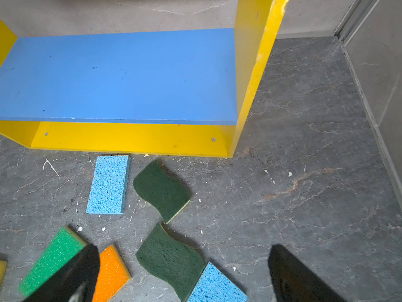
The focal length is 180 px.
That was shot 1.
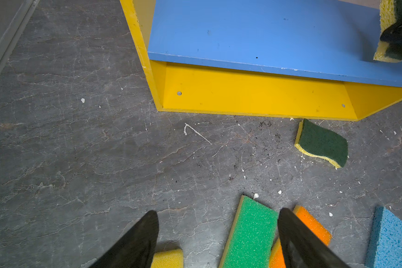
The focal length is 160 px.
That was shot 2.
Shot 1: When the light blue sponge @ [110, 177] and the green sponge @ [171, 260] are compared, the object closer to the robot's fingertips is the green sponge.
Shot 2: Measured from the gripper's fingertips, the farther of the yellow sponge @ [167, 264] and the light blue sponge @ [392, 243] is the light blue sponge.
